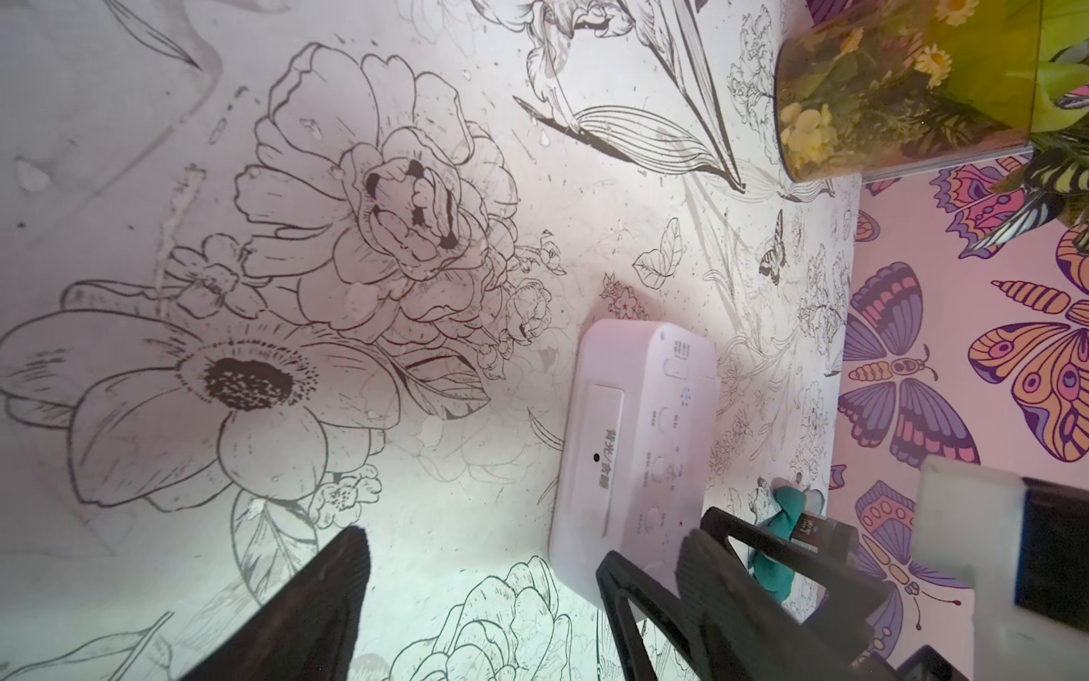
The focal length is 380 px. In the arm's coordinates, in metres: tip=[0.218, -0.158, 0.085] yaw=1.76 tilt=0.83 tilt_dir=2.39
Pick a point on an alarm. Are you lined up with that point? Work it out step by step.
Alarm: pixel (636, 448)
Where the gripper would land, going straight down: (399, 466)
Error right in the image ≈ 0.092 m
Error up in the image ≈ 0.000 m
Image right, in the arm's axes = (cos(yaw), sin(yaw)) = (cos(1.76), sin(1.76)) = (-0.188, 0.982)
Image up, in the arm's axes = (-sin(yaw), cos(yaw)) = (-0.982, -0.188)
Move = error right * image right + error up * image up = 0.092 * (-0.188, 0.982) + 0.000 * (-0.982, -0.188) = (-0.017, 0.090) m
Target = tip + move = (0.218, -0.158) + (-0.017, 0.090) = (0.201, -0.068) m
Distance to move = sqrt((-0.017)^2 + 0.090^2) = 0.092 m
Lined up (within 0.02 m)? 0.092 >= 0.02, so no
